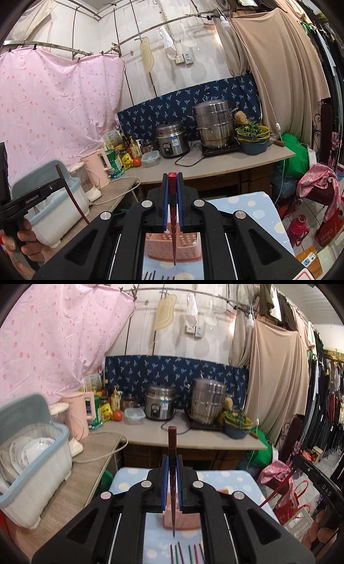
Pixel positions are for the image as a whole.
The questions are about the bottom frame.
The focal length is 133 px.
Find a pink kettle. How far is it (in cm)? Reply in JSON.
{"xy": [81, 411], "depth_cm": 57.9}
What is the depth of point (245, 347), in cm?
103.6
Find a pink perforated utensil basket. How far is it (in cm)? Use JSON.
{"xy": [187, 519], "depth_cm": 29.7}
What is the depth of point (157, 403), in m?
0.970
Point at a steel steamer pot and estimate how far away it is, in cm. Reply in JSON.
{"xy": [207, 400], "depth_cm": 90.2}
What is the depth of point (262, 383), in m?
1.051
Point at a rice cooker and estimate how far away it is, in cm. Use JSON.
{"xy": [159, 404], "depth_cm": 97.3}
